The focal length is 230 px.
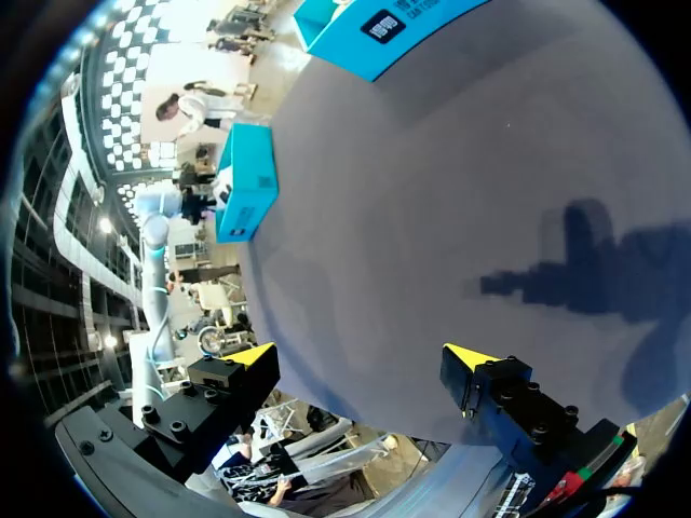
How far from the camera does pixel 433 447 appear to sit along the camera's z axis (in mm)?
664

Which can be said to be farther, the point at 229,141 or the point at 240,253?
the point at 240,253

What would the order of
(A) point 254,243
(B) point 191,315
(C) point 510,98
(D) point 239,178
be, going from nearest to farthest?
(C) point 510,98 < (D) point 239,178 < (A) point 254,243 < (B) point 191,315

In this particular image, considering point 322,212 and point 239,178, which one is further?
point 239,178

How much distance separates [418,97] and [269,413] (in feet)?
13.853

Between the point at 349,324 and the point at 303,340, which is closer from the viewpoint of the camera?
the point at 349,324

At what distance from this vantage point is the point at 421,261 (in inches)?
11.91

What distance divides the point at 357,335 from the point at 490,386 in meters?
0.366

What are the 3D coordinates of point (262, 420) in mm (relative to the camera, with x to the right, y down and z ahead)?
(-1685, 2674, 2985)

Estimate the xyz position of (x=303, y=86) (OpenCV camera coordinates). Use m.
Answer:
(-0.161, -0.508, 0.485)

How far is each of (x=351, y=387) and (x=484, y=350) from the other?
31.9cm

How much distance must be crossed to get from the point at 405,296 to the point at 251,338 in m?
3.960

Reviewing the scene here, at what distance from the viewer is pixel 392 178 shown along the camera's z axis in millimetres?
322

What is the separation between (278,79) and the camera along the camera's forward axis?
2469 mm

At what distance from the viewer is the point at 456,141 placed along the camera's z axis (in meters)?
0.240

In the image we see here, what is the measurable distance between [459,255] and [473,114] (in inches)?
7.25

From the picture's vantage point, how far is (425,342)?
0.307 meters

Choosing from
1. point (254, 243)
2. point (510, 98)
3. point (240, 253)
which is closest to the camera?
point (510, 98)

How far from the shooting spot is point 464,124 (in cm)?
22.6

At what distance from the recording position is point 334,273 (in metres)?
0.448

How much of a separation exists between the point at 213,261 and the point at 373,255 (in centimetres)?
713.1

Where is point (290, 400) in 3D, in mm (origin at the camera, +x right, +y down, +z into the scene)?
(-1117, 2174, 3057)

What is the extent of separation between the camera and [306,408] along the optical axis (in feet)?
8.876
